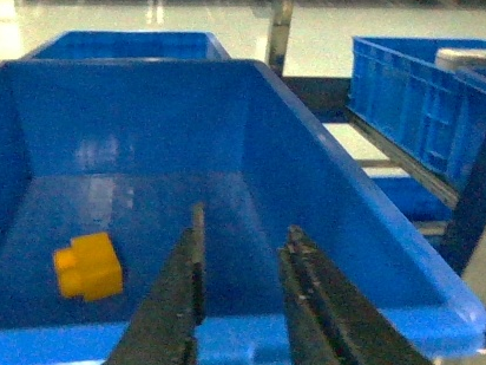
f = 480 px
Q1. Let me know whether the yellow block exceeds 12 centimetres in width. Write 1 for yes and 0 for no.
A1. 0

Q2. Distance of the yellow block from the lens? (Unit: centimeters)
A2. 45.9 centimetres.

